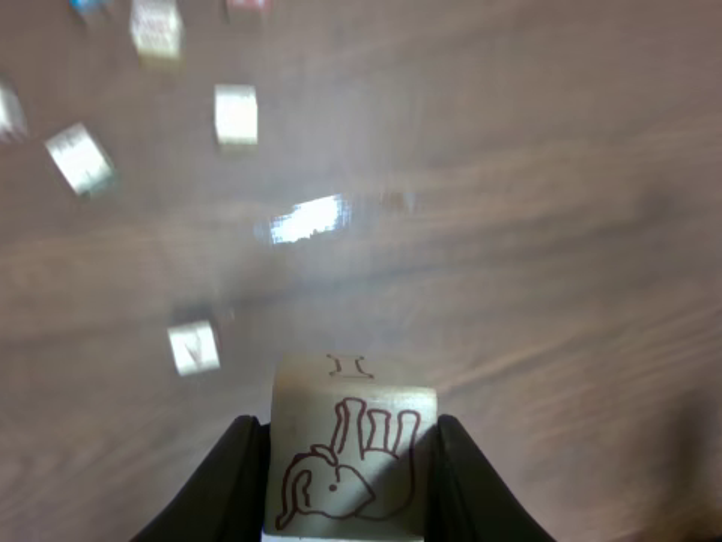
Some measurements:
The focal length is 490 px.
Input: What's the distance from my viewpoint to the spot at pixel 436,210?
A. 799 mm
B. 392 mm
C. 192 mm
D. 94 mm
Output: B
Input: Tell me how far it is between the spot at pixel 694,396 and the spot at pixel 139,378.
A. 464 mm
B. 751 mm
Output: A
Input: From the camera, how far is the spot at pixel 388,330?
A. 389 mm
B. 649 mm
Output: A
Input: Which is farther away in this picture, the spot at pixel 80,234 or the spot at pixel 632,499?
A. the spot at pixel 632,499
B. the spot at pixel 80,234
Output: A
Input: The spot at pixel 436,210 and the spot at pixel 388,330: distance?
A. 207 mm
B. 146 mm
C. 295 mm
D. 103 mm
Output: D
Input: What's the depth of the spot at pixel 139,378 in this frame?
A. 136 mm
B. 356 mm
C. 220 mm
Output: B
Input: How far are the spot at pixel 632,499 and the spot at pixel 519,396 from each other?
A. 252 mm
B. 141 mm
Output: B
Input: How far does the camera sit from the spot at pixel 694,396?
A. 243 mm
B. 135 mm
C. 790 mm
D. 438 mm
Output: D
